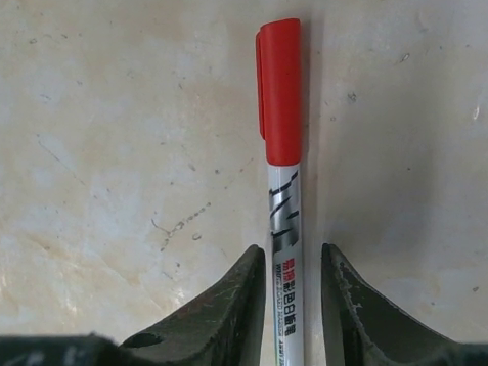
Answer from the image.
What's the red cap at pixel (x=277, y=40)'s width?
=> 0.5 inches
